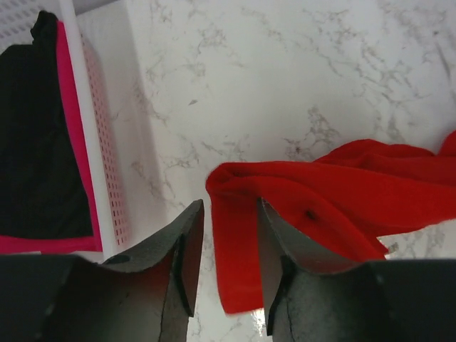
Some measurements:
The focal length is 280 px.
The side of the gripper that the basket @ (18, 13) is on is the left.
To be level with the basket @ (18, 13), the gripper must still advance 0.26m.
